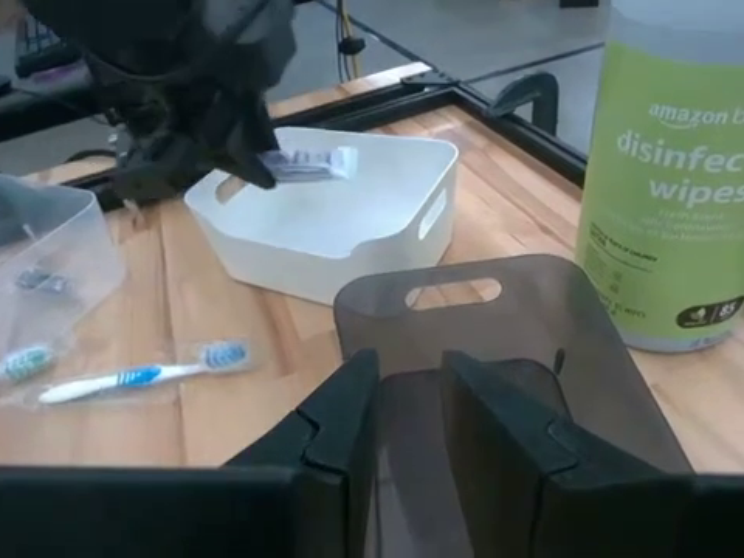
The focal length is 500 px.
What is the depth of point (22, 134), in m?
0.781
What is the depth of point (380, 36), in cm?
358.3
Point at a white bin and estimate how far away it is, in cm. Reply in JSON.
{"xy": [307, 234], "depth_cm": 47.3}
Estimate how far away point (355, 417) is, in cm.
7.3
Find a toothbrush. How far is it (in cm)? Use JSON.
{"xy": [225, 358], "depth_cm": 35.5}
